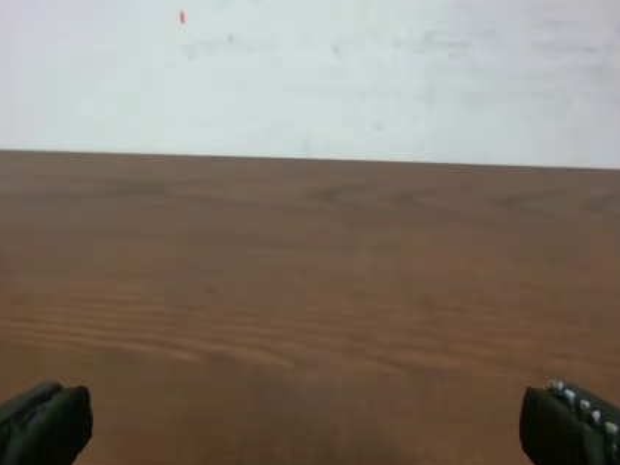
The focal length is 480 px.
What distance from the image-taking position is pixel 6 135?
0.64 meters

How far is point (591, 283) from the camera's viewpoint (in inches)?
15.64

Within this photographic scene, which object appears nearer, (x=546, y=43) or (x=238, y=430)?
(x=238, y=430)

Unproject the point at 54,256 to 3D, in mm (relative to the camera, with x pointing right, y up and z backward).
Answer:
(-231, -22, -432)

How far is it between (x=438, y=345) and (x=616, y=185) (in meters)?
0.37

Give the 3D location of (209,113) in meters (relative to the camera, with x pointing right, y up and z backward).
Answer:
(-0.125, 0.148, -0.600)

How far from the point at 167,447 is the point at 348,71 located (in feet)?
1.45

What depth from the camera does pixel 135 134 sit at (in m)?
0.62

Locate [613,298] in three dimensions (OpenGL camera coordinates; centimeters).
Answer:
(24.3, -5.3, -38.2)

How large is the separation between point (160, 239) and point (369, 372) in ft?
0.80

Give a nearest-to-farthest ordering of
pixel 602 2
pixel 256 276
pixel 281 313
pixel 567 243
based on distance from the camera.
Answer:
1. pixel 281 313
2. pixel 256 276
3. pixel 567 243
4. pixel 602 2

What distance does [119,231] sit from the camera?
47.0 cm

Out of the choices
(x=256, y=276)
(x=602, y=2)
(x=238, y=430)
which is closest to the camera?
(x=238, y=430)

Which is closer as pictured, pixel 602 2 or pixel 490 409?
pixel 490 409

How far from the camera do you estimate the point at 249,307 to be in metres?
0.37

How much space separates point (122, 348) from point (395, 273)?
22.4 centimetres

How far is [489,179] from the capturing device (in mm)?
568

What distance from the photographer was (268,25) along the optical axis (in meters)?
0.54

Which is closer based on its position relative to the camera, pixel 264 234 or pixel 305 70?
pixel 264 234

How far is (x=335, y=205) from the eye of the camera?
51.4cm

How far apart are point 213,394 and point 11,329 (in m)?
0.17

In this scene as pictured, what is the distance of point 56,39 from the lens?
57.1cm

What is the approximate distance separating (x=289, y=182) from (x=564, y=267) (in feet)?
0.98
